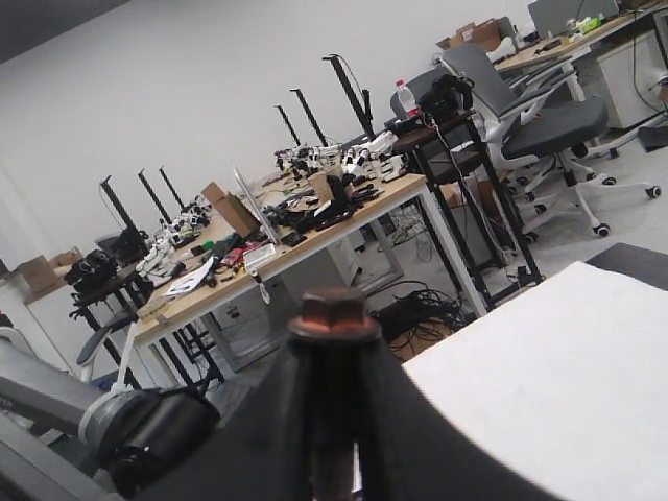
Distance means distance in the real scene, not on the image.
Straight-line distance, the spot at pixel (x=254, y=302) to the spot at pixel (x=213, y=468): 3.78 m.
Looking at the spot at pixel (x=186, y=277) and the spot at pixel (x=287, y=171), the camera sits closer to the spot at pixel (x=186, y=277).
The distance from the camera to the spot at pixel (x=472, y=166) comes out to 2.18 m.
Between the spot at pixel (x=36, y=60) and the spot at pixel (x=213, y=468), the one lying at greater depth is the spot at pixel (x=36, y=60).
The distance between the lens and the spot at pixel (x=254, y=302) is 3.77 m.
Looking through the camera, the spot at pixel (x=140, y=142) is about 4.29 m away.
